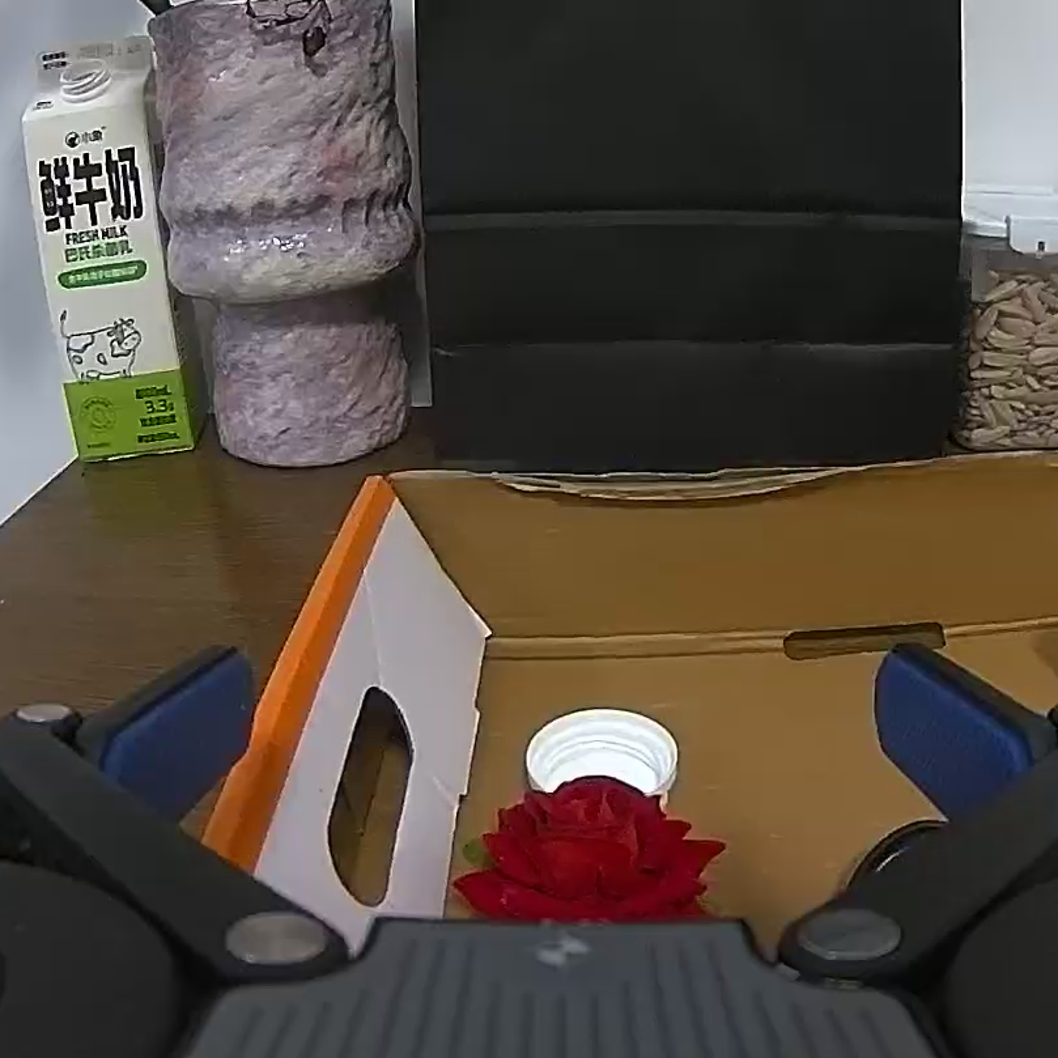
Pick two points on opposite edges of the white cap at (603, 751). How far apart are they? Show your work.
Actual size ≈ 4.3 cm
Endpoints: (525, 748), (678, 755)
Apparent size = √((678 - 525)² + (755 - 748)²) = 153 px
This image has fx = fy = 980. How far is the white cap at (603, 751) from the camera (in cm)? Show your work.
Depth = focal length × actual size / apparent size = 980 × 4.3 / 153 = 27.5 cm
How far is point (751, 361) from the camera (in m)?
0.456
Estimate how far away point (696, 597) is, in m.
0.323
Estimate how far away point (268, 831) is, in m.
0.170
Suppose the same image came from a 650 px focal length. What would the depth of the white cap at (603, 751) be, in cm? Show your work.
Depth = focal length × actual size / apparent size = 650 × 4.3 / 153 = 18.3 cm
